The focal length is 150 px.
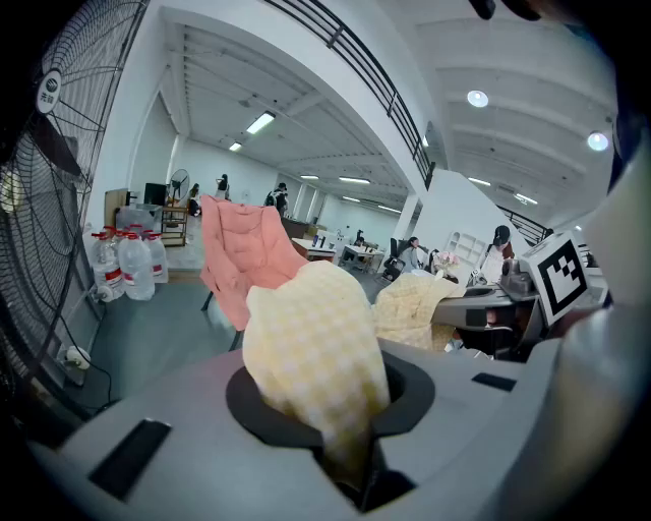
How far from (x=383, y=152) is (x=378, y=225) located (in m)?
3.825

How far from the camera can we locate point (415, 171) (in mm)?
3154

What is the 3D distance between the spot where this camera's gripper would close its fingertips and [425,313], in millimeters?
124

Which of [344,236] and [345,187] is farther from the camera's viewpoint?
[344,236]

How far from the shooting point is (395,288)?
203 mm

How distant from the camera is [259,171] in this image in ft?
17.654

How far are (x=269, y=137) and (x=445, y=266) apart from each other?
4.945 m

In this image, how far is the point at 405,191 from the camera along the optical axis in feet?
14.473

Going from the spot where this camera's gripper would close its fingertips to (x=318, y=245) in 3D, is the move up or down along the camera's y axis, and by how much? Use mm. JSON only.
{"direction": "up", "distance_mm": 249}

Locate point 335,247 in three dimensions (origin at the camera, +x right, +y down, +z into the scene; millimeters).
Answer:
(161, -183, 2520)

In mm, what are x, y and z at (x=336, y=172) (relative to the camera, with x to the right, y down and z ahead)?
(384, -3083, 5056)

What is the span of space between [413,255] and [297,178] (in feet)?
17.779

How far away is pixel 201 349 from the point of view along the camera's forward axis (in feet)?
2.427

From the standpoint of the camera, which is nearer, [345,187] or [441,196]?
[441,196]

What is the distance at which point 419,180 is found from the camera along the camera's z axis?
3.500 metres

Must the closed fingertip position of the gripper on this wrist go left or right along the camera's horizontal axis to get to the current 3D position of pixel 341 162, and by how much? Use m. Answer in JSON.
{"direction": "right", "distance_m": 0.429}

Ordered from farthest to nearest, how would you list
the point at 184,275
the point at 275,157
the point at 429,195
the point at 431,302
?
1. the point at 275,157
2. the point at 429,195
3. the point at 184,275
4. the point at 431,302

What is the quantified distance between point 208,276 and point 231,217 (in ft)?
1.453

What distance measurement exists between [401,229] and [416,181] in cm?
134.8

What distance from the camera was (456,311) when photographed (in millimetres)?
130

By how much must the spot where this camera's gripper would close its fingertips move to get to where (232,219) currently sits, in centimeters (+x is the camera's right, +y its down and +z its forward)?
(-67.9, -34.0, 88.7)

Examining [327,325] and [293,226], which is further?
[293,226]

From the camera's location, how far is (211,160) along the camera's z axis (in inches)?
160.00

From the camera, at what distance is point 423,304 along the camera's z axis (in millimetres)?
166

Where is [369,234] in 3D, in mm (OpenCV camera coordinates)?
(1819, -1000, 6137)

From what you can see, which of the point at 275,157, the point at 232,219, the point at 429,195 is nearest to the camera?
the point at 232,219

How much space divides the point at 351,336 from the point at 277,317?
0.039 metres
